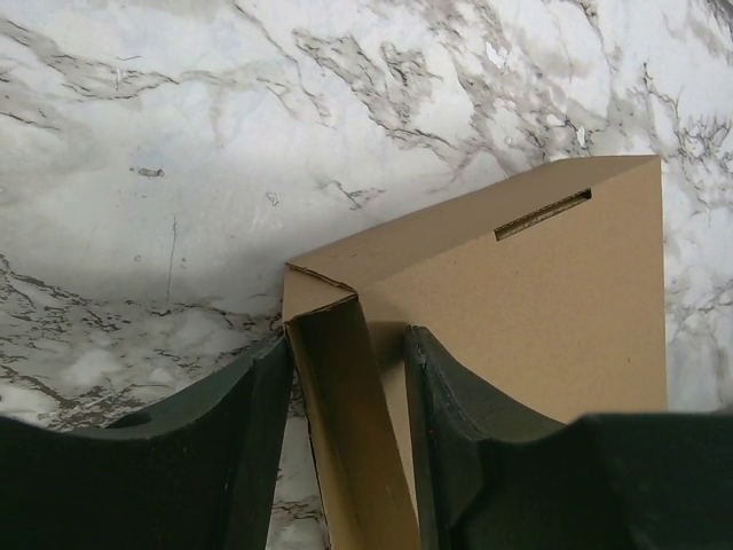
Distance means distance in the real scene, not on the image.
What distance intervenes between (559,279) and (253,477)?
14.4cm

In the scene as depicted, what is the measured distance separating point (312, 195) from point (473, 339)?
0.294ft

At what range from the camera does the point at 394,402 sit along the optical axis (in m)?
0.15

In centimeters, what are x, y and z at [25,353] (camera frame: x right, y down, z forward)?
(-11.4, 2.4, 14.7)

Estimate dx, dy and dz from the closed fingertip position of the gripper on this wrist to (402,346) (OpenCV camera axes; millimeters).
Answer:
(18, 3, 1)

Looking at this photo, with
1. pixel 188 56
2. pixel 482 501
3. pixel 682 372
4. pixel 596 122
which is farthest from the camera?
pixel 682 372

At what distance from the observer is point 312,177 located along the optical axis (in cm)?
19.1

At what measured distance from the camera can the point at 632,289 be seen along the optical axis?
0.22 metres

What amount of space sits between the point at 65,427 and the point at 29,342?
3.3 cm

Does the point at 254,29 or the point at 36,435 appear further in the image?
the point at 254,29

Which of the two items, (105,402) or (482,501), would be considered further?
(105,402)

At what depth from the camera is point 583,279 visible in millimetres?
197

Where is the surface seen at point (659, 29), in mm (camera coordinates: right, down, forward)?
(199, -174, 307)

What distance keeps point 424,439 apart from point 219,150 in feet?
0.42

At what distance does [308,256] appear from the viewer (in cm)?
18.9

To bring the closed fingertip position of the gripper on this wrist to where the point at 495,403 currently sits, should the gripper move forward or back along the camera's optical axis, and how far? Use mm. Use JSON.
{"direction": "back", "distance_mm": 66}

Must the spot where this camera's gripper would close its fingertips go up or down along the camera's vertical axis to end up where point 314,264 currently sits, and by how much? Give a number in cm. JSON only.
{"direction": "up", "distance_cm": 2.5}

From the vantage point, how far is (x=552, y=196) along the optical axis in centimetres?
19.1

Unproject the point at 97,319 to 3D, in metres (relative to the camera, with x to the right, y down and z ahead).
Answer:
(-0.096, 0.013, 0.157)

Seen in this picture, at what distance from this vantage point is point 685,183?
0.36 meters

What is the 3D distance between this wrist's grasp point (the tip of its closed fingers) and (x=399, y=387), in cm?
2.5

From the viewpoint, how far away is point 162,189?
16.1 centimetres

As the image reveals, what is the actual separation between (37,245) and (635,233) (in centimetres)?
24.7

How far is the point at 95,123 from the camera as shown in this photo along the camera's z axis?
0.484 feet

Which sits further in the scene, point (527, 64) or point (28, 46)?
point (527, 64)

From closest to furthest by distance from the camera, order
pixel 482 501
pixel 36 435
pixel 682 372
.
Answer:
1. pixel 36 435
2. pixel 482 501
3. pixel 682 372

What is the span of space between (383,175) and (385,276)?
0.260 feet
